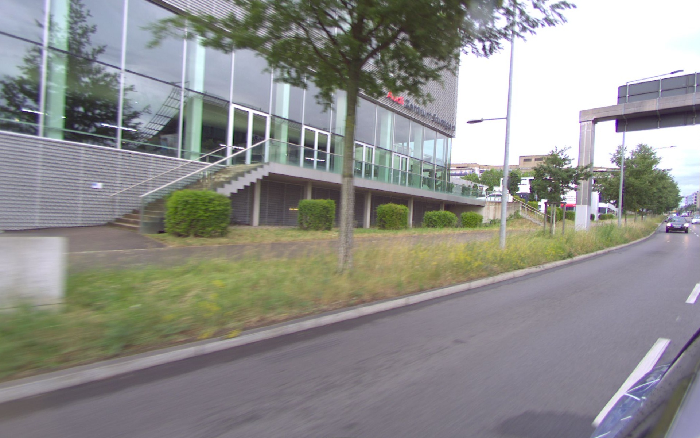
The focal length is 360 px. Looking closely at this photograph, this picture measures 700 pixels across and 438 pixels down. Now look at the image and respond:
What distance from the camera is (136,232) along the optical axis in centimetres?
1213

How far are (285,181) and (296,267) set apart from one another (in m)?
14.2

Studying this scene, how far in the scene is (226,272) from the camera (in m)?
6.68

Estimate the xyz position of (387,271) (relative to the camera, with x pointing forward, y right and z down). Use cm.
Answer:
(785, 90, 118)

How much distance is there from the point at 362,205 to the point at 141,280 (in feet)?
70.8

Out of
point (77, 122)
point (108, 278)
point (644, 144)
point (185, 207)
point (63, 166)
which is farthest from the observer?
point (644, 144)

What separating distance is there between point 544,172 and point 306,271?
14131mm

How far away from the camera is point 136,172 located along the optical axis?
50.8 ft

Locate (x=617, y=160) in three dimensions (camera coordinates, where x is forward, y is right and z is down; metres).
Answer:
(32.50, 24.42, -4.73)

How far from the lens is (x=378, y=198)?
28.4 m

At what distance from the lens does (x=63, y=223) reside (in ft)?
44.8

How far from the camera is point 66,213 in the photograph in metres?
13.7

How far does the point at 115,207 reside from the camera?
48.9 ft

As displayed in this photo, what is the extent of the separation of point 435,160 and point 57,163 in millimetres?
29691

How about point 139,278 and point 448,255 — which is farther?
point 448,255

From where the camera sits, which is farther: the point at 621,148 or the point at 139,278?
the point at 621,148

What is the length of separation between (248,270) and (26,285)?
2804 millimetres

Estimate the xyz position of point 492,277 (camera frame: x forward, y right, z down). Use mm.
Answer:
(8344, 3398, 1400)

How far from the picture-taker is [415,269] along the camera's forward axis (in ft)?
25.6

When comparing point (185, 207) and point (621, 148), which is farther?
point (621, 148)

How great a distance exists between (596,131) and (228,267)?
22.5m

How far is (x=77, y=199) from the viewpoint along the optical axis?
14.0 m

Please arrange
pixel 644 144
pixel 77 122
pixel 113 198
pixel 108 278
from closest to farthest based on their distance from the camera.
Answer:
pixel 108 278, pixel 113 198, pixel 77 122, pixel 644 144
